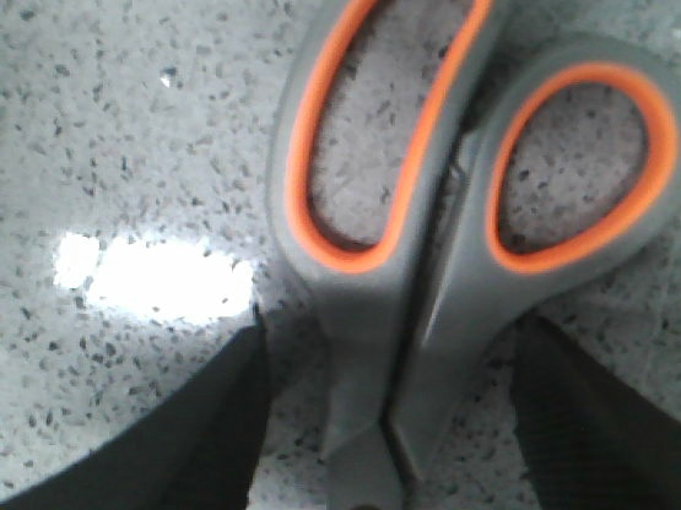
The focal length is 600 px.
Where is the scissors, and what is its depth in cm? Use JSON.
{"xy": [385, 427], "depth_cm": 12.1}
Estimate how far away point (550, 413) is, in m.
0.097
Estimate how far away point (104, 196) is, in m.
0.124
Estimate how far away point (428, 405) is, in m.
0.119
